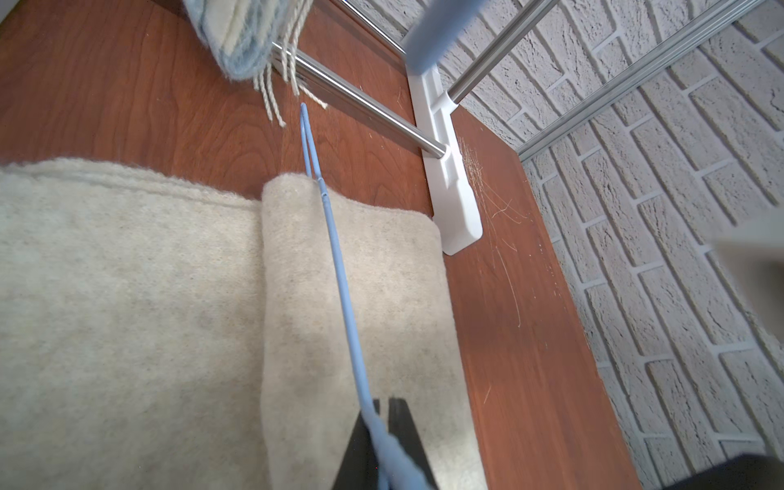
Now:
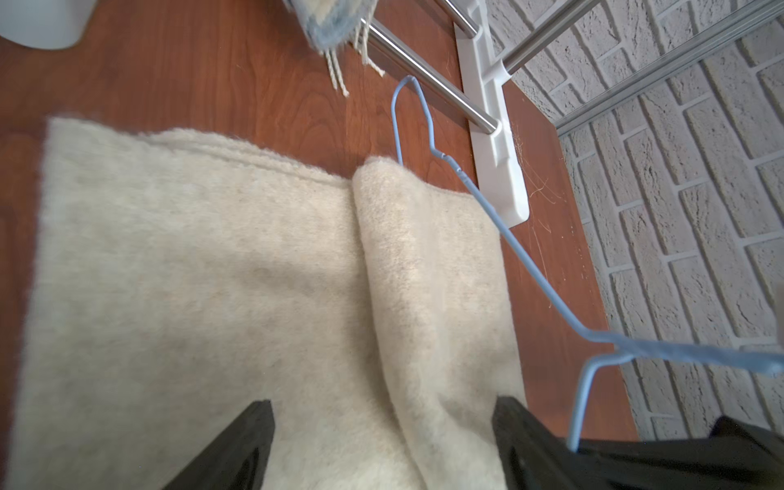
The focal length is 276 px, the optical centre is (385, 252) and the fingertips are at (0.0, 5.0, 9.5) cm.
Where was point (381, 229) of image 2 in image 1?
[276, 241]
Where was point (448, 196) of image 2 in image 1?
[374, 211]
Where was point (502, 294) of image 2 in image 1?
[438, 311]
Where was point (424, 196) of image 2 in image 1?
[342, 211]
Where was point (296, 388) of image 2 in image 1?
[176, 437]
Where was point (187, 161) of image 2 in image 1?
[54, 189]
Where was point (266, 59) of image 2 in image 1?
[192, 93]
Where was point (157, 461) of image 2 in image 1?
out of view
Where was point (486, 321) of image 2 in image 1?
[415, 340]
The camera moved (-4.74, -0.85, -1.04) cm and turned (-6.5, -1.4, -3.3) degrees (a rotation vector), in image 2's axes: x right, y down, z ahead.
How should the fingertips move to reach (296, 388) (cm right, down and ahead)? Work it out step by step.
In image 1: (176, 437)
Lens distortion: small
With the camera's turn undone = (176, 437) rotated by (6.5, 1.4, 3.3) degrees = (190, 381)
Parallax in x = 190 − 296 = -106 px
Pixels from centre = 190 − 385 = -195 px
Depth = (focal length × move right − pixels from centre × move ahead) / parallax = (276 × (-4.74) − (-195) × (-1.04)) / (-106) = (-1308.24 − 202.8) / (-106) = -1511.04 / (-106) = 14.3 cm
Right of the camera ≈ -4.6 cm
Down from the camera ≈ 6.6 cm
Offset = (right, down, depth) − fingertips = (-4.6, 6.6, 14.3) − (0.0, 5.0, 9.5) = (-4.6, 1.6, 4.8) cm
Would closing now pinch that exact spot? no
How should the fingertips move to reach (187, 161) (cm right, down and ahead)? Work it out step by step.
In image 1: (54, 189)
Lens distortion: small
With the camera's turn undone = (54, 189) rotated by (6.5, 1.4, 3.3) degrees = (63, 138)
Parallax in x = 63 − 187 = -124 px
Pixels from centre = 63 − 385 = -322 px
Depth = (focal length × move right − pixels from centre × move ahead) / parallax = (276 × (-4.74) − (-322) × (-1.04)) / (-124) = (-1308.24 − 334.88) / (-124) = -1643.12 / (-124) = 13.3 cm
Right of the camera ≈ -9.6 cm
Down from the camera ≈ -4.1 cm
Offset = (right, down, depth) − fingertips = (-9.6, -4.1, 13.3) − (0.0, 5.0, 9.5) = (-9.6, -9.1, 3.8) cm
Would closing now pinch that exact spot? no
